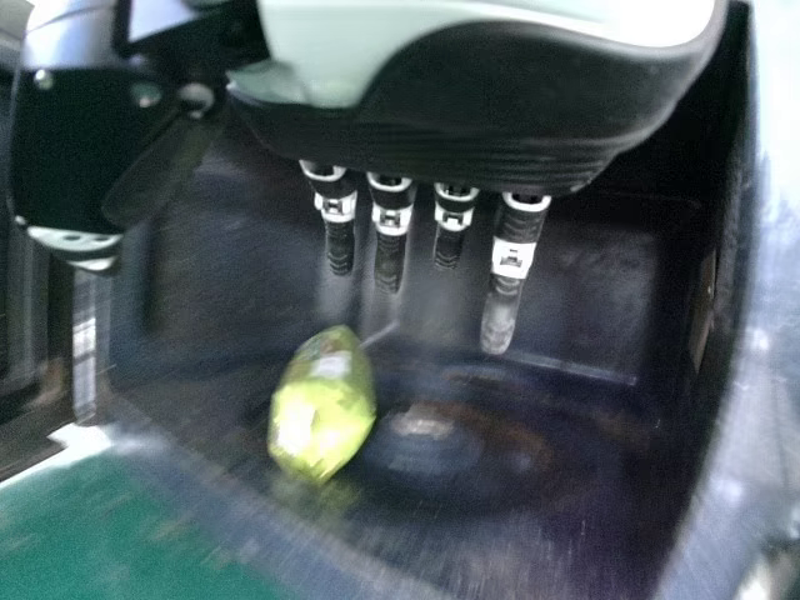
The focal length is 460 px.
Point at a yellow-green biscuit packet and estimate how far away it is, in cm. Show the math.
Position in the image: (323, 399)
Edges: (281, 381), (370, 426)
Apparent size = sqrt((370 - 281)^2 + (426 - 381)^2) = 100 px
Physical size: about 5.6 cm
Distance = focal length * physical size / apparent size = 460 * 5.6 / 100 = 25.8 cm
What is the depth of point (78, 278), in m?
0.215
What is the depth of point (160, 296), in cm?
26.8
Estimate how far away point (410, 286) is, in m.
0.487
